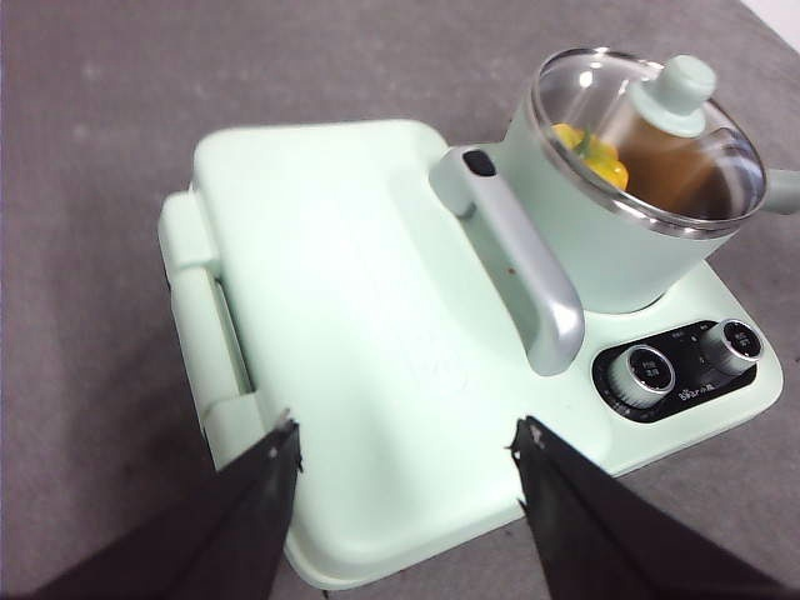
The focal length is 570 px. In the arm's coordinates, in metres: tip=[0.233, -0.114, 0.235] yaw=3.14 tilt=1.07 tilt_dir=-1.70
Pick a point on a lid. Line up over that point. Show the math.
Lid: at (690, 181)
Going straight down, the gripper lands: below the image
Error right in the image ≈ 0.210 m
Error up in the image ≈ 0.247 m
Image right, in the arm's axes = (cos(yaw), sin(yaw)) = (cos(3.14), sin(3.14)) = (-1.000, 0.002)
Image up, in the arm's axes = (-sin(yaw), cos(yaw)) = (-0.002, -1.000)
Move = error right × image right + error up × image up = 0.210 × (-1.000, 0.002) + 0.247 × (-0.002, -1.000) = (-0.210, -0.247) m
New position = tip + move = (0.233, -0.114) + (-0.210, -0.247) = (0.023, -0.361) m
Distance to move = √((-0.210)² + (-0.247)²) = 0.324 m
Lined up before the move (within 0.02 m)? 0.324 ≥ 0.02, so no
